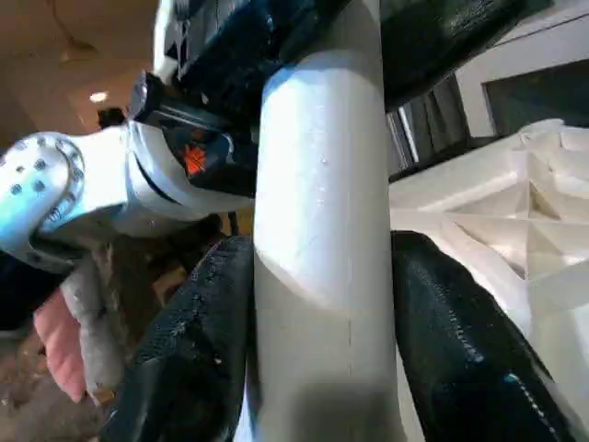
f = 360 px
What's the range from the camera to point (309, 278)? Use a full sentence. Along the camera's viewing axis, point (309, 278) is 3.6 inches out.
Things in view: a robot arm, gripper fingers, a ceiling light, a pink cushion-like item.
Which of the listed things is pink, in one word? Cushion
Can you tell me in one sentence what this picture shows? A smooth white cylinder sits between the black fingers of a gripper, with part of a white robot arm on the left and a white plastic item with compartments on the right.
Let me know how far beyond point (158, 386) point (263, 264) sits along the viewing direction. Use a full sentence. The difference in camera distance, point (263, 264) minus point (158, 386), is 1.4 inches.
Report the depth value at the point at pixel (317, 230). Use a full sentence. The distance from the camera to the point at pixel (317, 230) is 3.7 inches.
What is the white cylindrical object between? It is between the two black gripper fingers.
How far does the camera sit from point (388, 412)? Use a full sentence. Looking through the camera, point (388, 412) is about 3.4 inches away.
